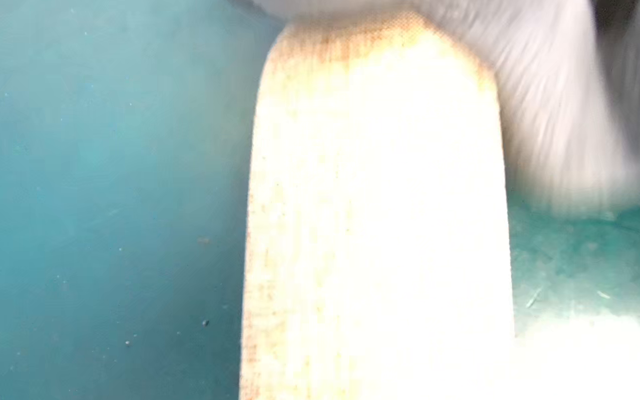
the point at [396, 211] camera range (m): 0.07
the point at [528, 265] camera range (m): 0.09
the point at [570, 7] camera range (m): 0.06
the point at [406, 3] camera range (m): 0.07
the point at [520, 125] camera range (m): 0.07
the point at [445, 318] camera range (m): 0.06
